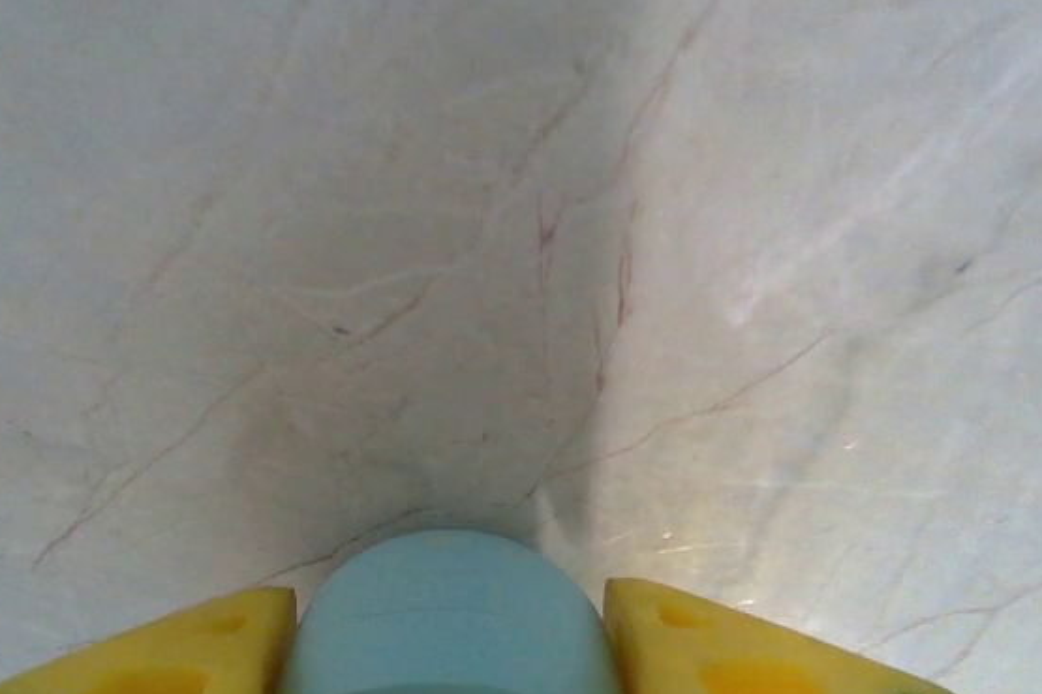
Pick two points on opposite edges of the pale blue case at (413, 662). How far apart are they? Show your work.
Actual size ≈ 2.9 cm
Endpoints: (290, 662), (611, 662)
Size in the image = 611 − 290 = 321 px
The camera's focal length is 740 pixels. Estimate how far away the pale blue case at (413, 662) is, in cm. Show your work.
Distance from the camera = focal length × actual size / size in the image = 740 × 2.9 / 321 = 6.7 cm
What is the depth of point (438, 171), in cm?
7.4
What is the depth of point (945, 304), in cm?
7.8
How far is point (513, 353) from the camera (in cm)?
8.3
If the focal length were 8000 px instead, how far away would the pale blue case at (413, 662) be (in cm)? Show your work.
Distance from the camera = focal length × actual size / size in the image = 8000 × 2.9 / 321 = 72.3 cm
